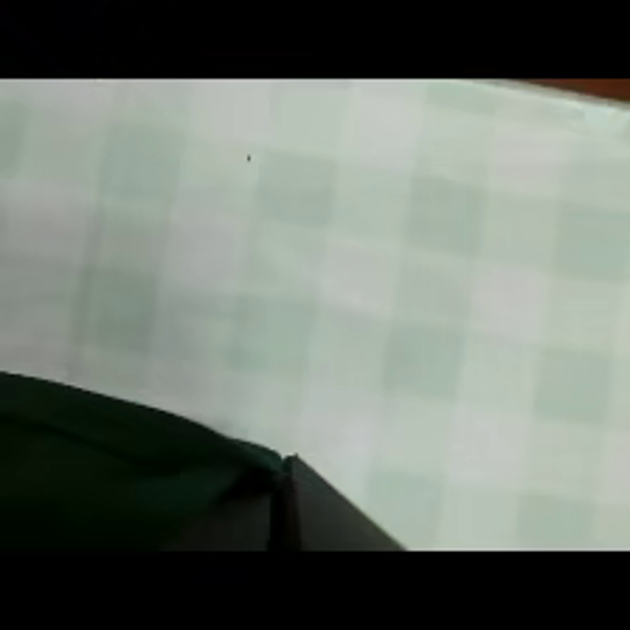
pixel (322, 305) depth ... 33.1 centimeters.
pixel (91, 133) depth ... 32.8 centimeters.
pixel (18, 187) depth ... 32.5 centimeters.
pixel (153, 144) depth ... 32.9 centimeters.
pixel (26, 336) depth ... 32.5 centimeters.
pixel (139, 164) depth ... 32.6 centimeters.
